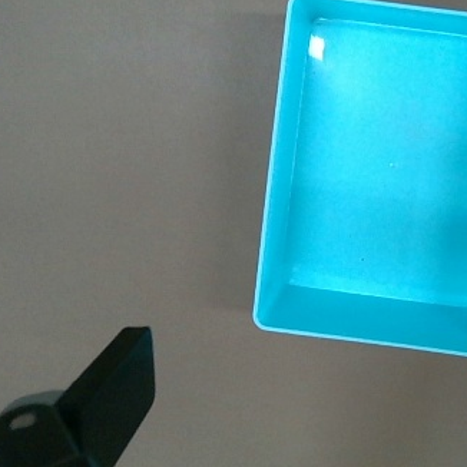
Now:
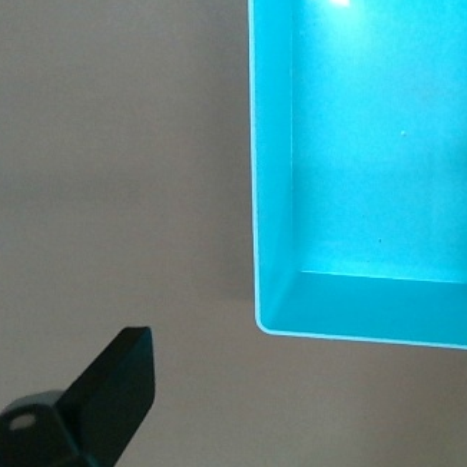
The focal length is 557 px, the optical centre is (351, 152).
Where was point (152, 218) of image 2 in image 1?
[155, 224]
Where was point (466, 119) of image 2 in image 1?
[446, 158]
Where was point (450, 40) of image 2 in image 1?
[438, 90]
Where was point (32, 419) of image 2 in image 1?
on the gripper
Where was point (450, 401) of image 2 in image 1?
[412, 418]
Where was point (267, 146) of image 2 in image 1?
[279, 161]
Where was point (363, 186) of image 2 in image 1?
[352, 210]
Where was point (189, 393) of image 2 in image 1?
[164, 400]
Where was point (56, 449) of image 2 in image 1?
on the gripper
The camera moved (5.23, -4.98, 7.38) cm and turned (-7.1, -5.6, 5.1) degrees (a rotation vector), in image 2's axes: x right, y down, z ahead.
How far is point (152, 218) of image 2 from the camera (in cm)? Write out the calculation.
In image 1: (155, 224)
Lens distortion: small
Corrected for the turn = (155, 224) rotated by (7.1, 5.6, -5.1) degrees = (220, 168)
Parallax in x = 220 - 152 = 68 px
Pixels from centre = 220 - 351 = -131 px
Depth = (focal length * move right - pixels from centre * move ahead) / parallax = (557 * 5.23 - (-131) * 7.38) / 68 = (2913.11 - (-966.78)) / 68 = 3879.89 / 68 = 57.1 cm
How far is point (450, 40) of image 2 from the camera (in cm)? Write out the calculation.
In image 1: (438, 90)
Lens distortion: small
Corrected for the turn = (438, 90) rotated by (7.1, 5.6, -5.1) degrees = (488, 6)
Parallax in x = 488 - 450 = 38 px
Pixels from centre = 488 - 351 = 137 px
Depth = (focal length * move right - pixels from centre * move ahead) / parallax = (557 * 5.23 - 137 * 7.38) / 38 = (2913.11 - 1011.06) / 38 = 1902.05 / 38 = 50.1 cm
